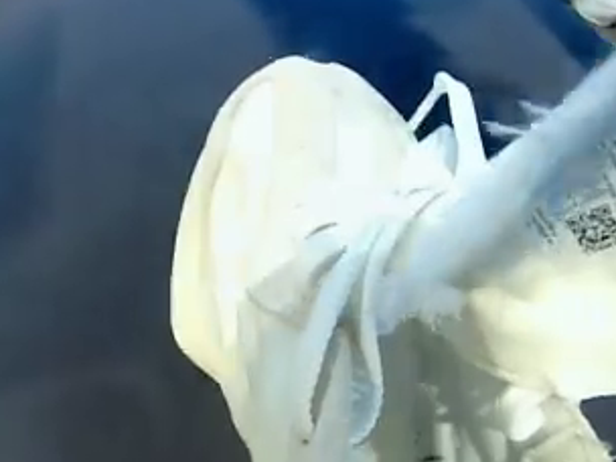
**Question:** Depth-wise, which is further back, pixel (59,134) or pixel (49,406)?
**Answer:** Pixel (59,134).

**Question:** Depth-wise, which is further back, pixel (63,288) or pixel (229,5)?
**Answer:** Pixel (229,5).

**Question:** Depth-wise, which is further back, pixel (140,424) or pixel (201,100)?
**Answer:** Pixel (201,100).

